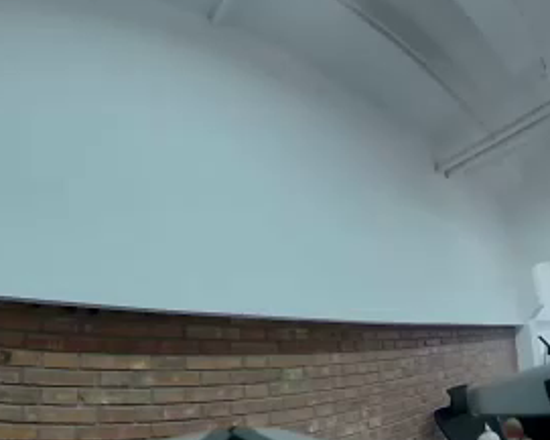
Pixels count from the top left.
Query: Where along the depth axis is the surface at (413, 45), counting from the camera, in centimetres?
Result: It's 217.7cm away.
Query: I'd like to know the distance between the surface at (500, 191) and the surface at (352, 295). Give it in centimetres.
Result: ~344.0cm
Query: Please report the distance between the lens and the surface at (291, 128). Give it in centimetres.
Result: Estimated at 164.0cm.
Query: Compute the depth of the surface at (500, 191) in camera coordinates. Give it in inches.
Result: Approximately 142.5in.
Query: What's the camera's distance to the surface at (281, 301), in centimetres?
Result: Estimated at 115.0cm.
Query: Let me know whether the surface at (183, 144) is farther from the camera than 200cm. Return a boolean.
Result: false
